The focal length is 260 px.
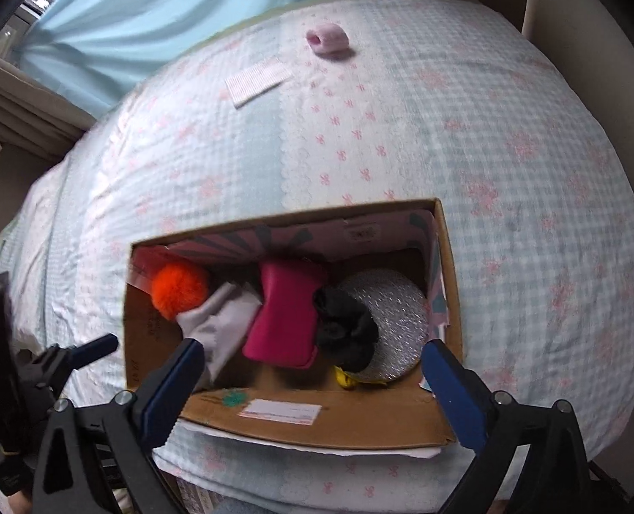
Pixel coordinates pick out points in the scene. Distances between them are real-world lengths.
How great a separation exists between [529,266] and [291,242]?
0.248 meters

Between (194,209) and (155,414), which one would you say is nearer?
(155,414)

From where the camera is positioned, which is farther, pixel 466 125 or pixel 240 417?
pixel 466 125

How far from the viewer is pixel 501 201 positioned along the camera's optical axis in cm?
22.9

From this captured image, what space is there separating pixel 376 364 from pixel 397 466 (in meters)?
0.128

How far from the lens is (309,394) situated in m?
0.218

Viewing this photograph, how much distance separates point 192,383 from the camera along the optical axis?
93mm

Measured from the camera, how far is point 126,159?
1.486ft

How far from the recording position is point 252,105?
362 millimetres

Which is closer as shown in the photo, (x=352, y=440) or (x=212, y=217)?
(x=352, y=440)

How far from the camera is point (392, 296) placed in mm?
227

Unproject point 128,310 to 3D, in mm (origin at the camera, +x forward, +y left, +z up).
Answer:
(227, 209, -57)

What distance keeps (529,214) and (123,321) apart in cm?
46.6

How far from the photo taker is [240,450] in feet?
0.806

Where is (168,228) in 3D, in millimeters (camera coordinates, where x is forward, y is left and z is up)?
(356, 231, 48)

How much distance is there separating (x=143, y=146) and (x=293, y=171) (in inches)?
15.70

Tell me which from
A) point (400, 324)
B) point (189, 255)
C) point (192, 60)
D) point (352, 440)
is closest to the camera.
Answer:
point (352, 440)

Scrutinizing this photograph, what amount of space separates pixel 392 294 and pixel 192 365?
0.180m

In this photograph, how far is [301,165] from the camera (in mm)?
311

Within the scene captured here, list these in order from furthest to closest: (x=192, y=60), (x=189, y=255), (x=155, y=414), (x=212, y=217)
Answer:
(x=192, y=60) → (x=212, y=217) → (x=189, y=255) → (x=155, y=414)

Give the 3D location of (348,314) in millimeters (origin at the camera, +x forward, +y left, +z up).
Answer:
(198, -25, -45)

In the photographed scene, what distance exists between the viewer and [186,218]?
1.146ft

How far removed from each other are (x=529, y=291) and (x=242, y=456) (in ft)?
1.254
